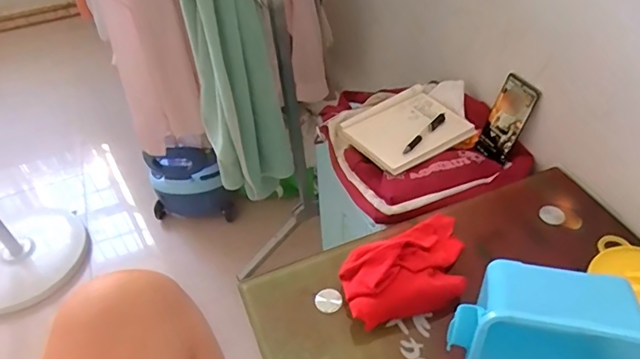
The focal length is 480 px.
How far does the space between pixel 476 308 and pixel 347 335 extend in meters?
0.170

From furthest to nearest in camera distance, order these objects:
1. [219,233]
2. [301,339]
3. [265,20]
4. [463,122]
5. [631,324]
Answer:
1. [219,233]
2. [265,20]
3. [463,122]
4. [301,339]
5. [631,324]

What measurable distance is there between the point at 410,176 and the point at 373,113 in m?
0.173

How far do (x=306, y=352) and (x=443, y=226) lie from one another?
0.259 metres

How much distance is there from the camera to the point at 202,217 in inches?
64.25

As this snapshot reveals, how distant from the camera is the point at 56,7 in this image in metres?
2.427

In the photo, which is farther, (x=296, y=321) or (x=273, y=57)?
(x=273, y=57)

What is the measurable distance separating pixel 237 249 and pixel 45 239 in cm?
60.5

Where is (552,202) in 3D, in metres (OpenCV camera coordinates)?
(0.343, 0.034, 0.713)

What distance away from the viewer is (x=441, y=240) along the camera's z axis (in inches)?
26.45

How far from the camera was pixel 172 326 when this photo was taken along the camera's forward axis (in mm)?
439

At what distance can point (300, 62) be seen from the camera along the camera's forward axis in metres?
1.291

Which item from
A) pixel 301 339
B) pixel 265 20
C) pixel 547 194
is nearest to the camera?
pixel 301 339

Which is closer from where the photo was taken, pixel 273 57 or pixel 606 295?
pixel 606 295

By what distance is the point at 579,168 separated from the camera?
75.5cm

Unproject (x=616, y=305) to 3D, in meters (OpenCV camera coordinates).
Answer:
(0.289, 0.123, 0.472)

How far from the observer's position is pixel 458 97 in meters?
0.895

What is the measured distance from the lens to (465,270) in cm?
64.5

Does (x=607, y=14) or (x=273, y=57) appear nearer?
(x=607, y=14)

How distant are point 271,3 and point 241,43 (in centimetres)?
9.5

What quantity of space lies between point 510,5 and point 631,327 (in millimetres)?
535

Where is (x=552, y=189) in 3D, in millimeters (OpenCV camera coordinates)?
(349, 15, 726)

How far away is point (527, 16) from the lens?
0.752 m
